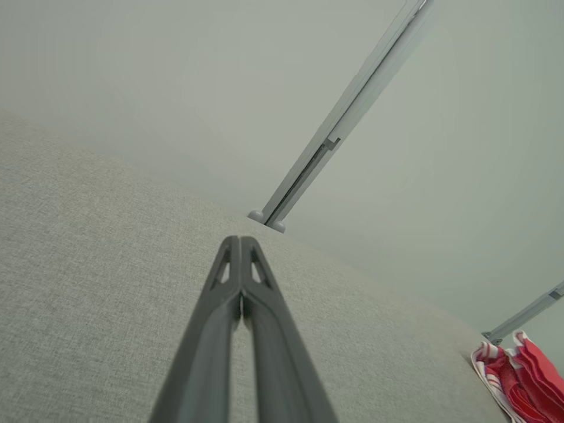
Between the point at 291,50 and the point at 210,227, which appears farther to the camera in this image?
the point at 291,50

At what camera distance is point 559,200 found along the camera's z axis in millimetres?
874

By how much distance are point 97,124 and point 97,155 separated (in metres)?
0.356

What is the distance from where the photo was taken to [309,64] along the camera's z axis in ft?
2.060

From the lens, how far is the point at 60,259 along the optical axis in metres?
0.186

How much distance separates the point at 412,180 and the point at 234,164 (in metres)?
0.462

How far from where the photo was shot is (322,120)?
69.0cm

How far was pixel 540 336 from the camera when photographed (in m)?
1.167

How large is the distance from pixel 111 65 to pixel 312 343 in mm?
652

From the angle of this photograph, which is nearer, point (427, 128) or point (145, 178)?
point (145, 178)

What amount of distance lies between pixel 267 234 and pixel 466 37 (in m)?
0.606

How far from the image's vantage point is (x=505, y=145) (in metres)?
0.774

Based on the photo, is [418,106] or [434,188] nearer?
[418,106]

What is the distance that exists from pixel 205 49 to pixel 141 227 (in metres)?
0.474

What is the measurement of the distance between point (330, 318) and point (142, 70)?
0.604 meters

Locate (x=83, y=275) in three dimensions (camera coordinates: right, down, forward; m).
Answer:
(-0.142, 0.046, 0.187)

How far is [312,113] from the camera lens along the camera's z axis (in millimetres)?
680

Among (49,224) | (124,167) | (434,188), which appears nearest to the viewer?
(49,224)

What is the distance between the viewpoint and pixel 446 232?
0.892 metres

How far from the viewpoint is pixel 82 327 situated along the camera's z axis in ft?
0.522

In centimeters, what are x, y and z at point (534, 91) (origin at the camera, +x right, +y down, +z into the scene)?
(57.6, -27.5, 71.3)

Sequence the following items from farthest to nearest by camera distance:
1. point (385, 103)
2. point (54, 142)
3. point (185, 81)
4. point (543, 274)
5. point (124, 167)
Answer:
point (543, 274)
point (385, 103)
point (185, 81)
point (124, 167)
point (54, 142)

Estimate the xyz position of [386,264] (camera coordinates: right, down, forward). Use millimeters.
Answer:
(324, 166, 932)
